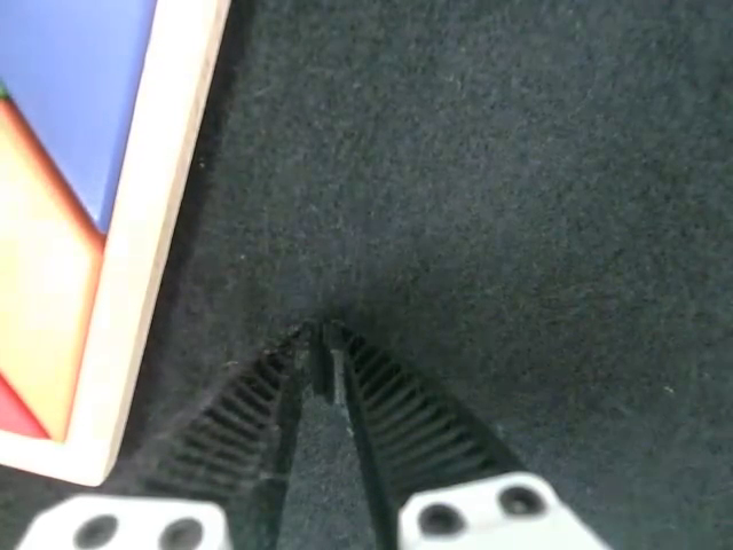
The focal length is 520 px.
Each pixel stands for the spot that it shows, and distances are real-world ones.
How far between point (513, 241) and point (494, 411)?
4.3 centimetres

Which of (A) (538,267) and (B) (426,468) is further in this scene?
(A) (538,267)

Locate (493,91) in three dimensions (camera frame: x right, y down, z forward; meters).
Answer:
(0.027, -0.036, 0.107)

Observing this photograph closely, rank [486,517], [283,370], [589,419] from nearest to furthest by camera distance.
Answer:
[486,517], [283,370], [589,419]

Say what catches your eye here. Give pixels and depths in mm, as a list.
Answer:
- black table (515,172): 112 mm

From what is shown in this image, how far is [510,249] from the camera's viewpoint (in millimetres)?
116

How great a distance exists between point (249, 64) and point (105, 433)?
0.302 ft

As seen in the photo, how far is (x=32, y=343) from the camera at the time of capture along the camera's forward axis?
118 millimetres

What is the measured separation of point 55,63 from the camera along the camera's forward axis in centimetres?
10.3

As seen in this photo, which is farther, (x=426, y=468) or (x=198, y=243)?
(x=198, y=243)

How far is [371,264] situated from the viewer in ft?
0.384

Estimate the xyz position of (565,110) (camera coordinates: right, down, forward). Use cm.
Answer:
(4.3, -3.2, 10.8)

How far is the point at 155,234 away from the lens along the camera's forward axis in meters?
0.112

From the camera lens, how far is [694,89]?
0.107 m

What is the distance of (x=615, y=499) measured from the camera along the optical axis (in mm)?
137

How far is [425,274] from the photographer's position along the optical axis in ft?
0.387

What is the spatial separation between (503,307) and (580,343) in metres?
0.021

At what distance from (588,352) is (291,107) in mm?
88
